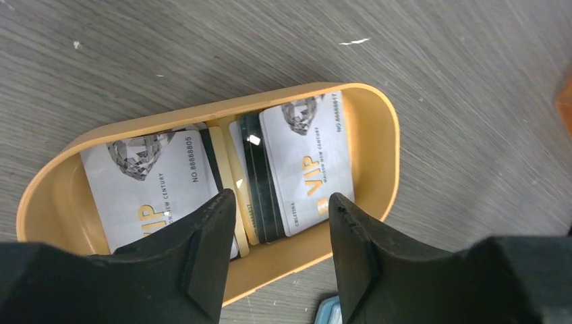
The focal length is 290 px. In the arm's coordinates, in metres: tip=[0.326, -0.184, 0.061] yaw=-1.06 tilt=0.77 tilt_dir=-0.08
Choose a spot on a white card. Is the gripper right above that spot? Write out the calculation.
White card: at (306, 138)
Going straight down, the gripper lands at: (258, 182)
Gap right in the image ≈ 0.030 m
Gap up in the image ≈ 0.025 m
Image right, in the arm's axes = (cos(yaw), sin(yaw)) = (cos(-1.06), sin(-1.06)) = (0.489, -0.872)
Image up, in the arm's axes = (-sin(yaw), cos(yaw)) = (0.872, 0.489)
Move = gap right · image right + gap up · image up = 0.030 · (0.489, -0.872) + 0.025 · (0.872, 0.489) = (0.036, -0.014) m
New position = tip + move = (0.326, -0.184) + (0.036, -0.014) = (0.362, -0.198) m
Length of the move = √(0.036² + (-0.014)²) = 0.039 m
Lined up (within 0.02 m)? 0.039 ≥ 0.02, so no
